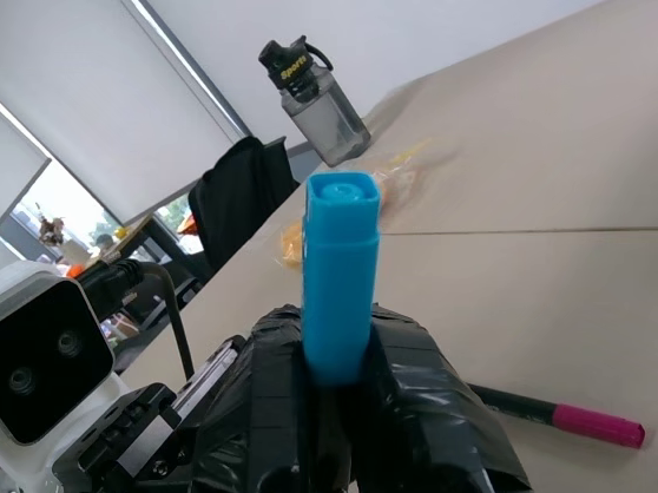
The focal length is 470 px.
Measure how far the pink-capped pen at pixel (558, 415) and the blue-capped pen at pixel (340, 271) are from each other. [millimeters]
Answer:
194
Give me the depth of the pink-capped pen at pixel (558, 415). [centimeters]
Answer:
20.9
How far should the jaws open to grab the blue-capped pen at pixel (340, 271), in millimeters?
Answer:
11
